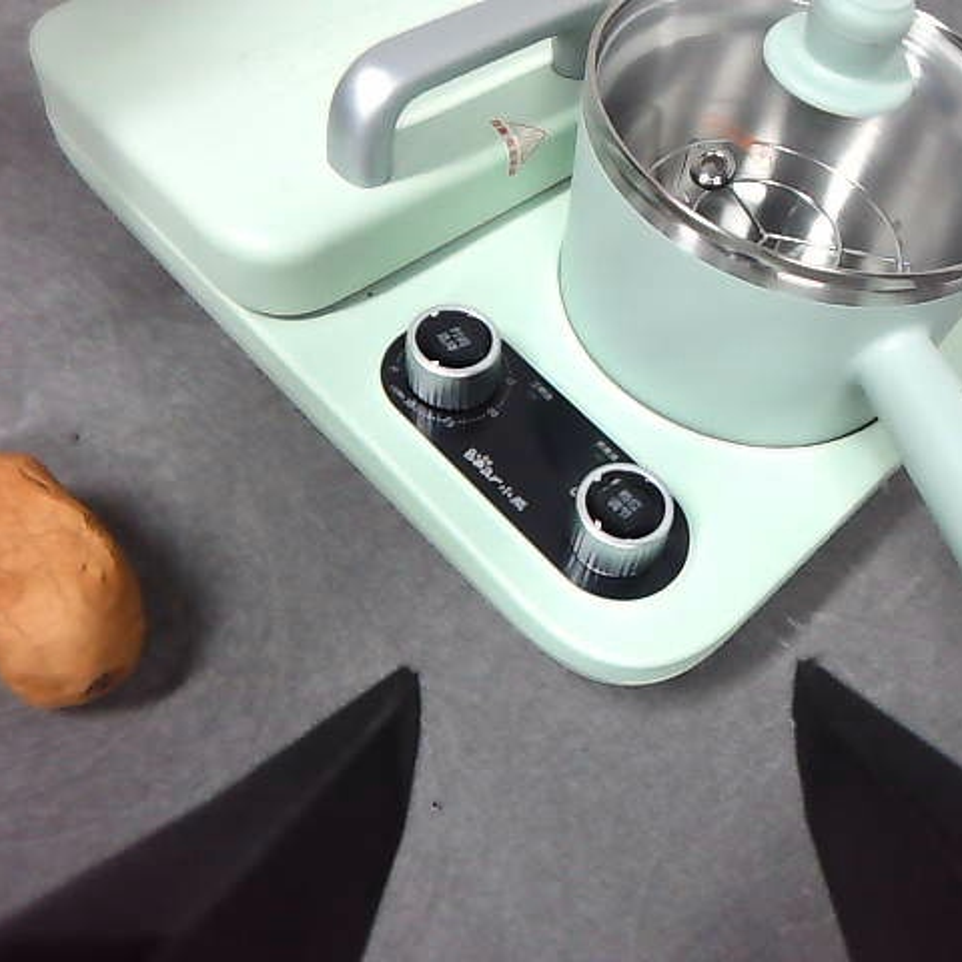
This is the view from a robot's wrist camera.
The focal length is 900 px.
Query: If a tool must reach the potato from the side not facing the knob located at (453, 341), is that left or right, from the camera's view?
Result: left
Query: Going straight to the lid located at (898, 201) from the knob, does the wrist move toward the image's left or right side?
Result: right
Query: A stop to keep the lid from being shoved away by the gripper should go on which side of the lid, left or right, in the camera's view?
Result: right
Query: With pixel rows counted downward from the top edge, which has the larger row number, the potato or the lid?
Result: the potato
